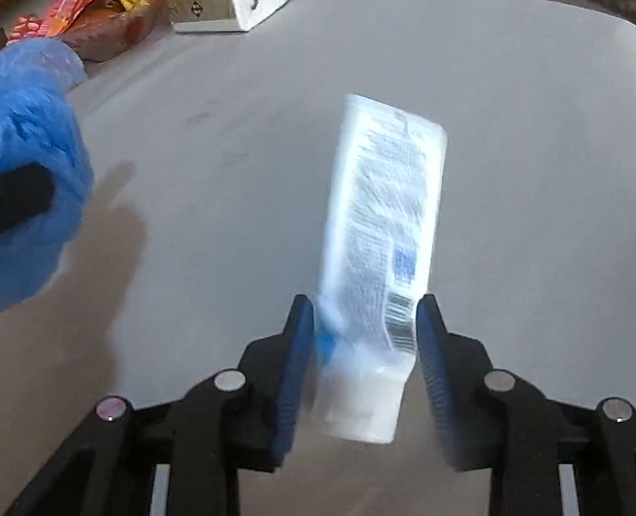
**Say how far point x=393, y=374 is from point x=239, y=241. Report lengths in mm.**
approximately 103 millimetres

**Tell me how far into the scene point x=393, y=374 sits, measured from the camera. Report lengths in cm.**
approximately 12.7 centimetres

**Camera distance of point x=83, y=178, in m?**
approximately 0.139 metres

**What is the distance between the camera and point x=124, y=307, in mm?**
approximately 187 millimetres

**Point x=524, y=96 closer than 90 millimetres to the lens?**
no

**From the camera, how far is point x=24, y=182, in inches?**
approximately 4.3 inches

